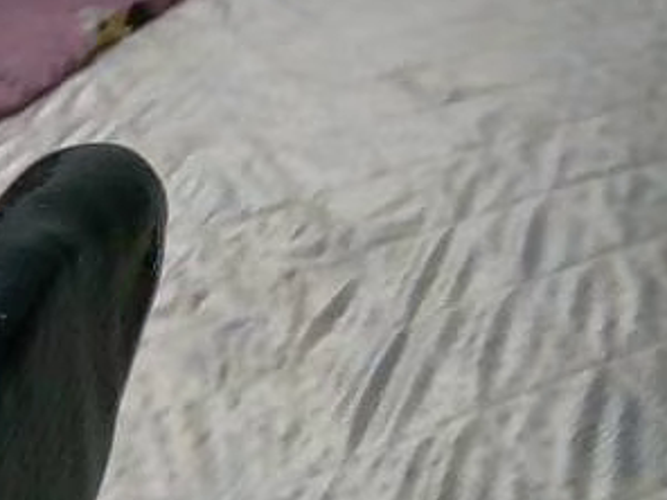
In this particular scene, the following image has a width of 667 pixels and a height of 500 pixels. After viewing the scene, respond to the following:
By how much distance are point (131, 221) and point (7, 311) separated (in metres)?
0.03

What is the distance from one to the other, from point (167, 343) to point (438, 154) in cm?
31.7

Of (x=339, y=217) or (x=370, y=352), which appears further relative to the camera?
(x=339, y=217)

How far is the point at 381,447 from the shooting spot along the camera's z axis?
22.68 inches

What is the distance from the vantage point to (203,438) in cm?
59.7

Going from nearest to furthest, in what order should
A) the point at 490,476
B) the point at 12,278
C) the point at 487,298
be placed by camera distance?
the point at 12,278, the point at 490,476, the point at 487,298

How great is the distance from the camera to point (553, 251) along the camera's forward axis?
715 millimetres

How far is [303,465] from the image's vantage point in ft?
1.88

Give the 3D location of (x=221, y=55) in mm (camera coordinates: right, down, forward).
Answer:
(-132, -230, 1073)

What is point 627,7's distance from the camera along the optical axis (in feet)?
3.60

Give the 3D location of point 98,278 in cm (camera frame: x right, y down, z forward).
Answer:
(-2.1, 0.2, 8.5)

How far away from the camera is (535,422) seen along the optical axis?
0.58 metres

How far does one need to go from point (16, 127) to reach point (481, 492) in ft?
2.15

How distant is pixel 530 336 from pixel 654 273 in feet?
0.39

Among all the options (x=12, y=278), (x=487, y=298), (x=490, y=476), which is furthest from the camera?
(x=487, y=298)

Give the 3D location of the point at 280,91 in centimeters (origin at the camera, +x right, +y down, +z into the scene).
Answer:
(-5.8, -17.3, 98.7)

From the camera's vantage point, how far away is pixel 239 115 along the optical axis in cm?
94.6

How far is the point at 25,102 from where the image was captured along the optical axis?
3.306 ft

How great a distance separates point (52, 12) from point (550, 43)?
622 millimetres

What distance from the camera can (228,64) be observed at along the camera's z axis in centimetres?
105.4

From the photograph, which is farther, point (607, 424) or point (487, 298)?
point (487, 298)

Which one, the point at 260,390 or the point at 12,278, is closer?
the point at 12,278

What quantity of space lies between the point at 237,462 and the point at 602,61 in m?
0.63
